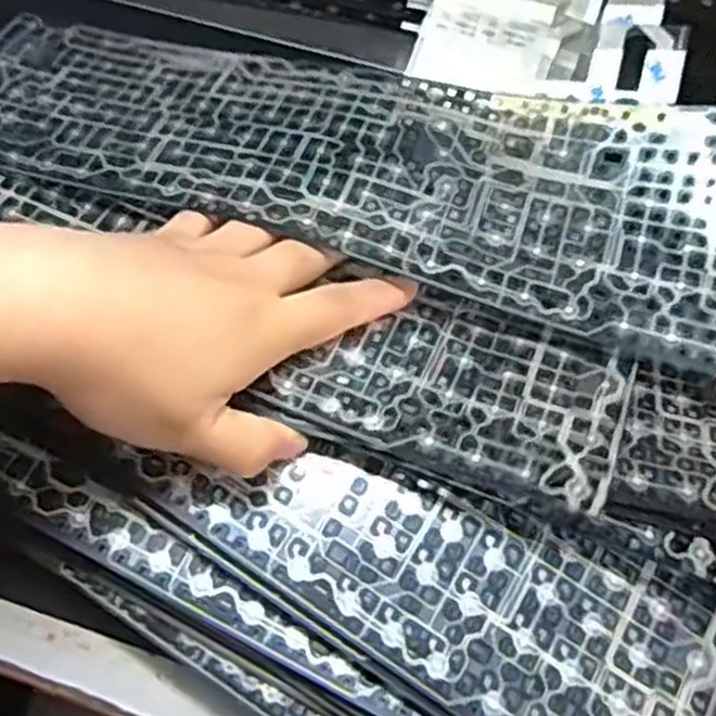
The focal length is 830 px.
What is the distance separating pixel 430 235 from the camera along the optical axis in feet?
1.184

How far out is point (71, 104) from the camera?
41.3 centimetres

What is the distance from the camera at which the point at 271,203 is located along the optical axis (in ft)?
1.191

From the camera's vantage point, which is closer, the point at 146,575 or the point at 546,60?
the point at 146,575

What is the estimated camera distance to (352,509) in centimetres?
33.3

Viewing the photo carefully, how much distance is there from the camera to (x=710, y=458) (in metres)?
0.339

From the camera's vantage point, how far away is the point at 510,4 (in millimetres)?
424

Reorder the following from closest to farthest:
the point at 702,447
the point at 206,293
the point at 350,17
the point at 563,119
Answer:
the point at 206,293 → the point at 702,447 → the point at 563,119 → the point at 350,17

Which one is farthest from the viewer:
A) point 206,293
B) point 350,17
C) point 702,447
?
point 350,17

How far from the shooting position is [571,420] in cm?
33.1

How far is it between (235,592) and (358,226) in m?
0.159

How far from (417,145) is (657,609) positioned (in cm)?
22.1

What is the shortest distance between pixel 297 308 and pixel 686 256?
0.554ft

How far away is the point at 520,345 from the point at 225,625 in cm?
16.4

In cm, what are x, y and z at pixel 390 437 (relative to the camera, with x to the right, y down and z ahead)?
(1.2, 3.0, 32.8)

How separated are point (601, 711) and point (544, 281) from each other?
16.4 cm

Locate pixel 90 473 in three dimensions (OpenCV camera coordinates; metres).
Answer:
(-0.111, 0.047, 0.345)

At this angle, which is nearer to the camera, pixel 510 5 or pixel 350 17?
pixel 510 5

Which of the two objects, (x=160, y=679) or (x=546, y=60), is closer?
(x=160, y=679)

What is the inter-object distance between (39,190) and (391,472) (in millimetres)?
215

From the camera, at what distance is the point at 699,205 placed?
364mm

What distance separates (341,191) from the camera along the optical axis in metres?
0.369

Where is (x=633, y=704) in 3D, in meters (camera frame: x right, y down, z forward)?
(0.098, 0.123, 0.314)
